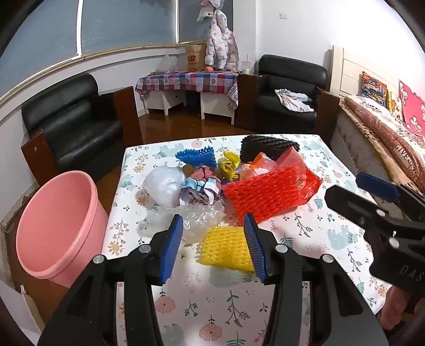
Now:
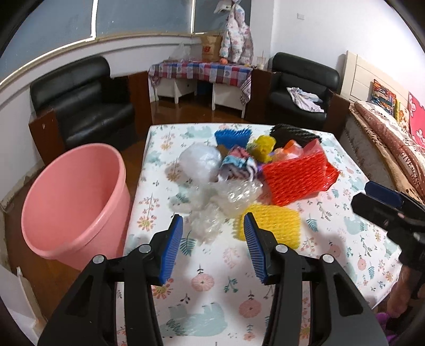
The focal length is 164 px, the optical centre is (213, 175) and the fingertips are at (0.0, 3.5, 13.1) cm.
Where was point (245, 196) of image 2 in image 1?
[202, 221]
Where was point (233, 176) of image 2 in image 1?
[194, 199]
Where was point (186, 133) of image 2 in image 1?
[159, 153]
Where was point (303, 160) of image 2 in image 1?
[270, 176]
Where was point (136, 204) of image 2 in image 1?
[108, 229]
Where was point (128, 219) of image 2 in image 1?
[102, 244]
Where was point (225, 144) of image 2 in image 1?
[191, 164]
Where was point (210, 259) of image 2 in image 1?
[172, 283]
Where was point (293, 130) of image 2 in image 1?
[265, 140]
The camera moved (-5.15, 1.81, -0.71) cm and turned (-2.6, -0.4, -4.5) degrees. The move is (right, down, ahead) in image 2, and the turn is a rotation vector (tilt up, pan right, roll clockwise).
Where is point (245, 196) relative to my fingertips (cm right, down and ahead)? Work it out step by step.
Match in image 1: (202, 221)
Lens distortion: small
With the camera's turn undone = (202, 221) rotated by (2.6, 0.4, 4.5) degrees = (200, 212)
Shift in x = 200 - 245 = -45 px
Pixels from centre = 200 - 213 = -13 px
Depth = (focal length * move right - pixels from centre * move ahead) / shift = (164 * (-5.15) - (-13) * (-0.71)) / (-45) = (-844.6 - 9.23) / (-45) = -853.83 / (-45) = 19.0 cm
Right of the camera = (x - centre x) * depth / focal length = (245 - 213) * 19.0 / 164 = 3.7 cm
Down from the camera = (y - centre y) * depth / focal length = (196 - 175) * 19.0 / 164 = 2.4 cm
Offset = (right, down, depth) - fingertips = (3.7, 2.4, 19.0) - (0.0, 3.5, 13.1) = (3.7, -1.1, 5.9) cm
Between the fingers? no
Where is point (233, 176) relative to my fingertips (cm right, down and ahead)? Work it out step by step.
Match in image 1: (194, 199)
Lens distortion: small
With the camera's turn undone = (194, 199) rotated by (2.6, 0.4, 4.5) degrees = (194, 190)
Shift in x = 194 - 233 = -39 px
Pixels from centre = 194 - 213 = -19 px
Depth = (focal length * move right - pixels from centre * move ahead) / shift = (164 * (-5.15) - (-19) * (-0.71)) / (-39) = (-844.6 - 13.49) / (-39) = -858.09 / (-39) = 22.0 cm
Right of the camera = (x - centre x) * depth / focal length = (233 - 213) * 22.0 / 164 = 2.7 cm
Down from the camera = (y - centre y) * depth / focal length = (176 - 175) * 22.0 / 164 = 0.1 cm
Offset = (right, down, depth) - fingertips = (2.7, 0.1, 22.0) - (0.0, 3.5, 13.1) = (2.7, -3.4, 8.9) cm
Between the fingers? no
